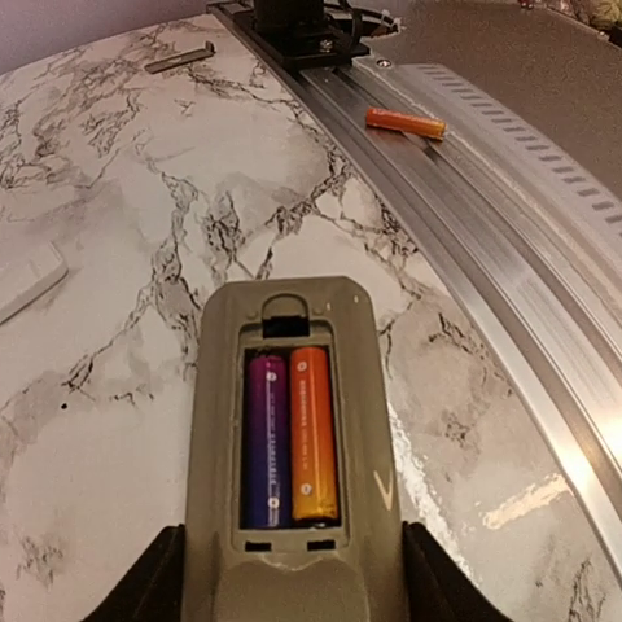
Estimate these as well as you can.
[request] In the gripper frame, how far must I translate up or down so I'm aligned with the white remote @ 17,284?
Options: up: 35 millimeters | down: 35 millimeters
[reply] up: 35 millimeters
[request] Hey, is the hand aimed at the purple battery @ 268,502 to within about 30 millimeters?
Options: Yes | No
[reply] Yes
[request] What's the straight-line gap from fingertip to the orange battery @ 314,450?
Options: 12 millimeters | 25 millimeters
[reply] 25 millimeters
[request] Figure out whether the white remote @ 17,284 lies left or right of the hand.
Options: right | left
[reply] left
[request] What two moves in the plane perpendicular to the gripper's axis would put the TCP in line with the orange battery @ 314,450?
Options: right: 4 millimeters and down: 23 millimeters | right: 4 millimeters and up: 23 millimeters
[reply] right: 4 millimeters and up: 23 millimeters
